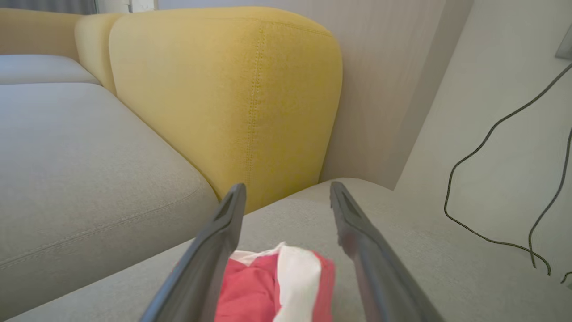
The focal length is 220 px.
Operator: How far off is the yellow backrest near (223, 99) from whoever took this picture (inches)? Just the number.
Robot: 16.4
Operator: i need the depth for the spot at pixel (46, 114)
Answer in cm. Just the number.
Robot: 58.3
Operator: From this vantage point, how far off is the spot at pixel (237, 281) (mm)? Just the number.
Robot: 199
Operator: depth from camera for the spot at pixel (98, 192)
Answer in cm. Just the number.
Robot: 36.0
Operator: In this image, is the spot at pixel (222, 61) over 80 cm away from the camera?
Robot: no
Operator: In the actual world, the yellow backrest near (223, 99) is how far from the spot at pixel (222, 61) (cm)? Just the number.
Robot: 6.8
